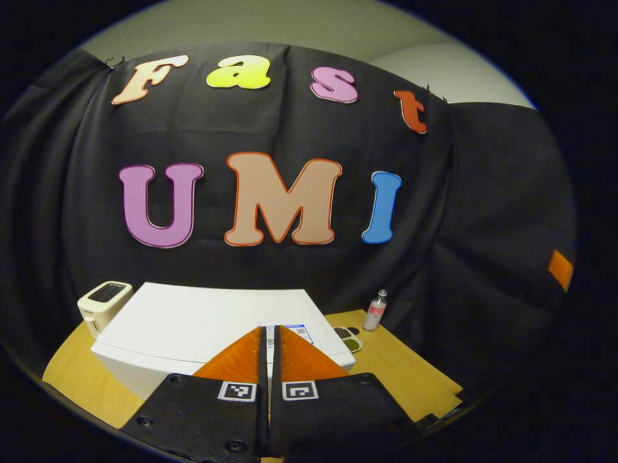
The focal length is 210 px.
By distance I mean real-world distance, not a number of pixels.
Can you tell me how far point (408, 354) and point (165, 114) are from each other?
119.4 cm

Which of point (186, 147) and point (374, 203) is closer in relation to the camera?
point (186, 147)

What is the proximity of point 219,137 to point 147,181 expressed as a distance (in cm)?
26.9

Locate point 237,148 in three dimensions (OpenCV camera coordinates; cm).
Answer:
(-19.9, -28.0, 53.5)

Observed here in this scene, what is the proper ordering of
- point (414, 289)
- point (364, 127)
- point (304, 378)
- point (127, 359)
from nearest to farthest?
1. point (304, 378)
2. point (127, 359)
3. point (364, 127)
4. point (414, 289)

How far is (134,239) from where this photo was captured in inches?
18.48

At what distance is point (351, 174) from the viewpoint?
0.645 meters

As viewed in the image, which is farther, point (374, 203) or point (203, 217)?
point (374, 203)

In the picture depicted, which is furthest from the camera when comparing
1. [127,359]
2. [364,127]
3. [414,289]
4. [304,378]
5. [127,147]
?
[414,289]

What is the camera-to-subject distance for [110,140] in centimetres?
38.8

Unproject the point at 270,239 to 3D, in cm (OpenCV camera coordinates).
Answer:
(-11.2, 2.7, 59.6)

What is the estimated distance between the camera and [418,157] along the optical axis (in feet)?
2.443

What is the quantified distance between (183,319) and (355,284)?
626mm

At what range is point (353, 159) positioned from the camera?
0.638 m

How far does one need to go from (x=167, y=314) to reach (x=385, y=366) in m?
0.585

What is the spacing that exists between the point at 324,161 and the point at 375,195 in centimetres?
22.5

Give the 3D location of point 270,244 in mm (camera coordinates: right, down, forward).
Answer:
(-113, 42, 600)

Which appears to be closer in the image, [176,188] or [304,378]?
[304,378]

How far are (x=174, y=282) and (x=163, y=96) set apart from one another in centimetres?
74.6

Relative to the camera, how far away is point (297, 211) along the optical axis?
0.601 meters

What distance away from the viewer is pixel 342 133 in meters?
0.613

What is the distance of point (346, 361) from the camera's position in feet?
0.766

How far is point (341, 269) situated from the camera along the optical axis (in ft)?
2.346
